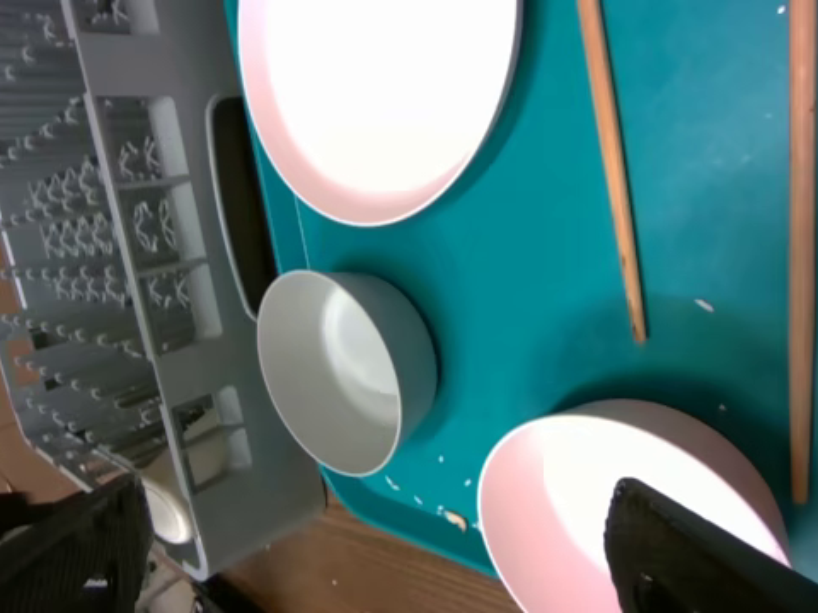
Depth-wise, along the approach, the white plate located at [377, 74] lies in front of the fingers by 23.7 centimeters.
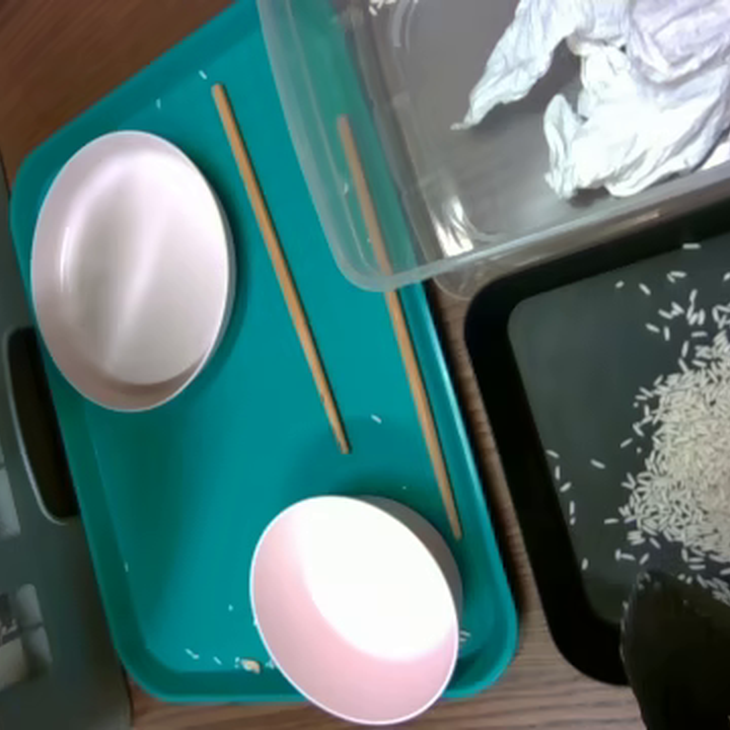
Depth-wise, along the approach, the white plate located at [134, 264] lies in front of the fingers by 37.1 centimeters.
